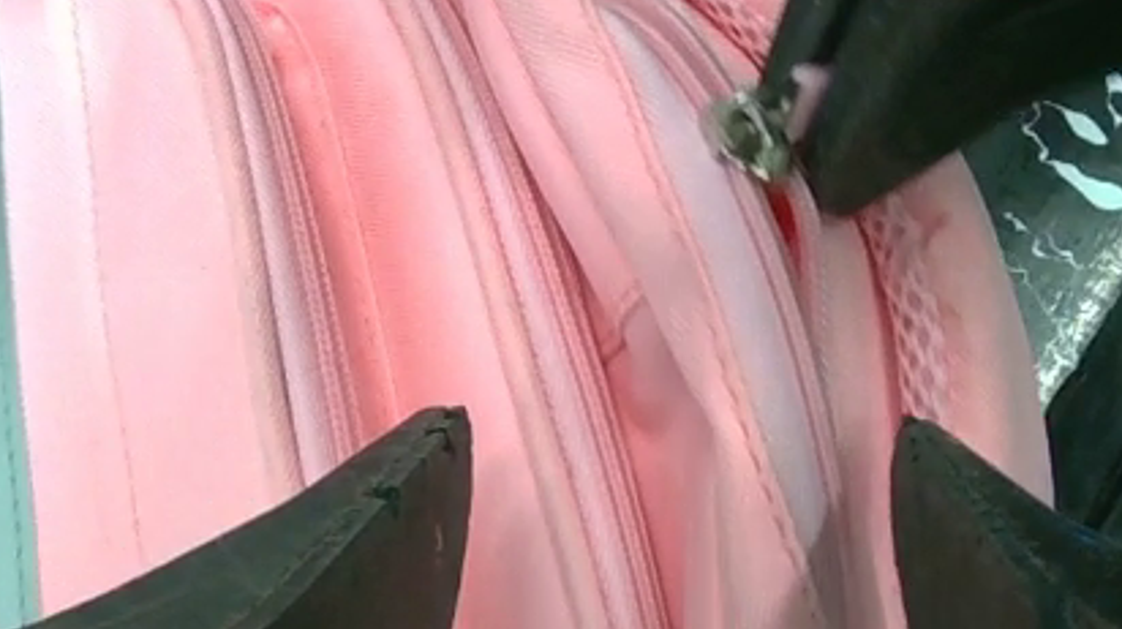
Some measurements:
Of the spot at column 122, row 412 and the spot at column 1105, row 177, the spot at column 1105, row 177 is lower.
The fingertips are 18.7 cm off the table.
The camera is 33.8 cm above the table.
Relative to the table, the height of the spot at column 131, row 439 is 16.2 cm.
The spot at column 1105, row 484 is 0.0 cm above the table.
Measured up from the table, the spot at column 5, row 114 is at 14.4 cm.
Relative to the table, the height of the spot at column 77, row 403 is 15.7 cm.
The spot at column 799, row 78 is 20.3 cm above the table.
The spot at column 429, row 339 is 16.9 cm above the table.
